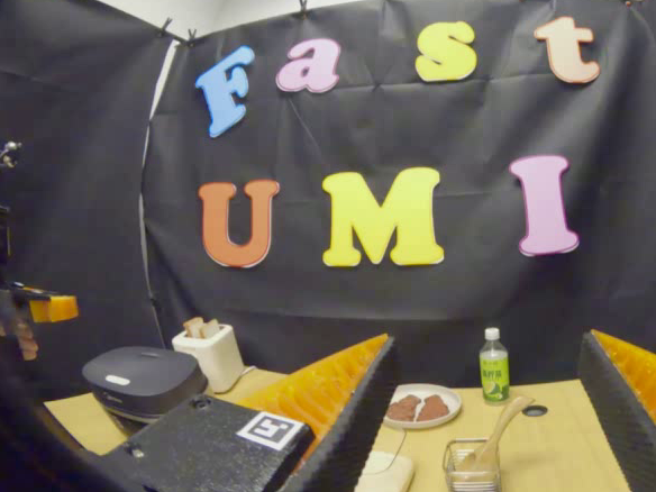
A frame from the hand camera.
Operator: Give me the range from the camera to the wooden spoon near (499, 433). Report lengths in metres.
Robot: Roughly 0.431 m.
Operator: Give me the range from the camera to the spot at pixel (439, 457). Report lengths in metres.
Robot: Roughly 0.534 m.
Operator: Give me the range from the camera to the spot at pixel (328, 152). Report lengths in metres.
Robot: Roughly 1.092 m.
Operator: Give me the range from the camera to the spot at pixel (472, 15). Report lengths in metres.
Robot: Roughly 0.928 m.
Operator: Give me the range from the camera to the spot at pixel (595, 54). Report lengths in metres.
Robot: Roughly 0.741 m.
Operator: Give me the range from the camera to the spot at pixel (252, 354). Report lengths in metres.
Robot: Roughly 1.144 m.
